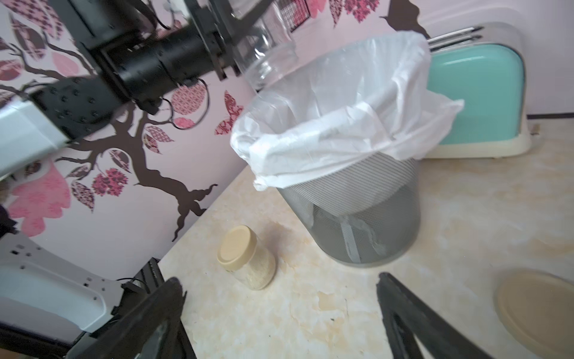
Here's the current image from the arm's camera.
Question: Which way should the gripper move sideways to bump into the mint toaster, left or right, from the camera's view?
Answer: right

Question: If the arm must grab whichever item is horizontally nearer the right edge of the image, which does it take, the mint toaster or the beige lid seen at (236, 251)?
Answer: the mint toaster

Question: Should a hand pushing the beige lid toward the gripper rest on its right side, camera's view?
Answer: no

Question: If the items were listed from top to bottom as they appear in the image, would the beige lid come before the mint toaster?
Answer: no

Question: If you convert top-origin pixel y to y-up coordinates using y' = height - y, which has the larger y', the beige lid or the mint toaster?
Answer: the mint toaster

